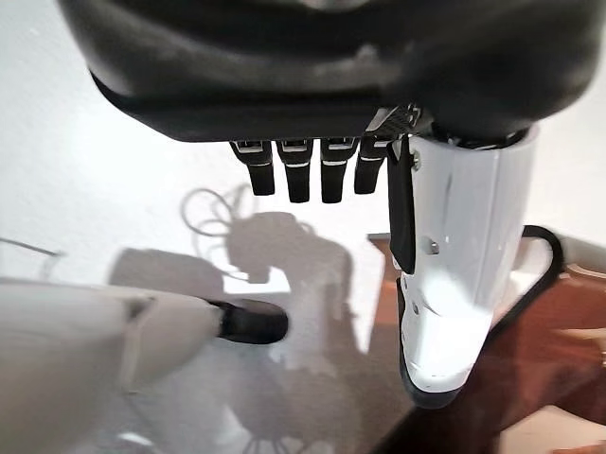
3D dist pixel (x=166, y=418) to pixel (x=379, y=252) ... 43.9 cm
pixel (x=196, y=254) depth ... 51.1 cm
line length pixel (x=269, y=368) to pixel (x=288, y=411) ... 7.4 cm
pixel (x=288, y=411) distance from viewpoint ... 49.3 cm
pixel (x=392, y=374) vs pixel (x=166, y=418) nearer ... Pixel (x=166, y=418)
